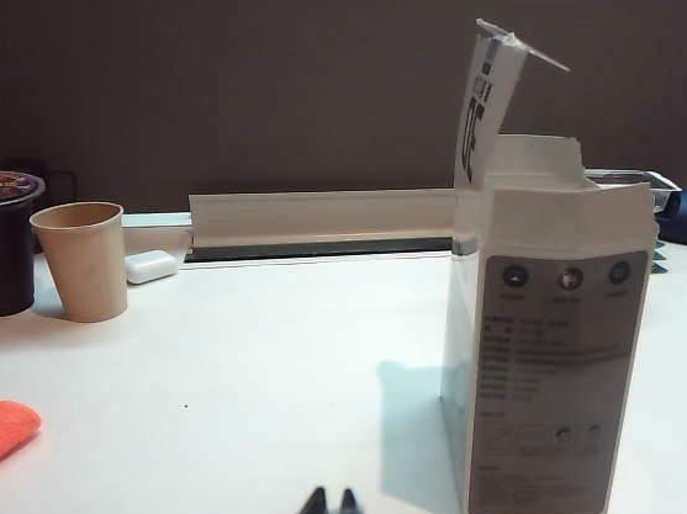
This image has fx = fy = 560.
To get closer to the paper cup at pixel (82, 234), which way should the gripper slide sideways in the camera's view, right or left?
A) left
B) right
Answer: A) left
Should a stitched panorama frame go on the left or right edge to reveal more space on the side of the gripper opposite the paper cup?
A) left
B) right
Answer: B) right
